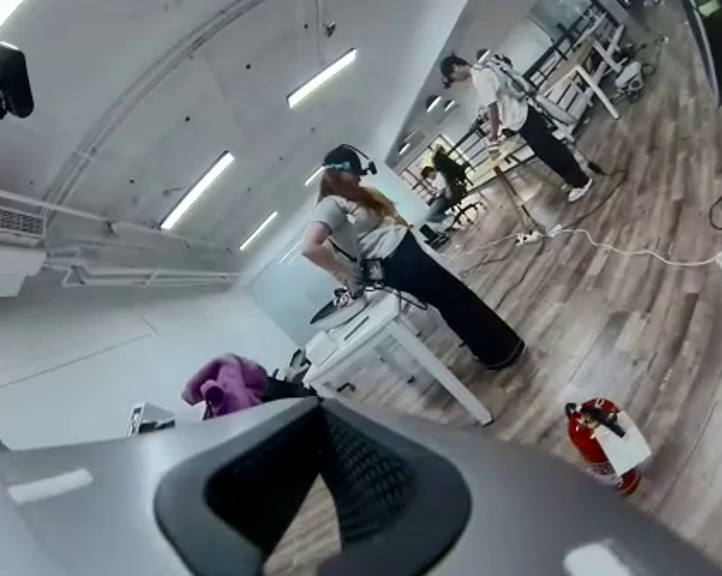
The point at (108, 395) is at a depth of 1.55 m.
Looking through the camera, the point at (91, 158) is about 1.36 m away.
The camera is separated from the point at (93, 288) by 2.12 m.
Taking depth into account, the point at (108, 395) and the point at (218, 259) are 4.11 m apart.
The range from the camera to the point at (218, 259) is 5.20 m.
The straight-line distance between the point at (91, 158) and the point at (222, 196) is 2.94 m.
From the viewpoint of this photo, the point at (222, 196) is 4.22 m away.
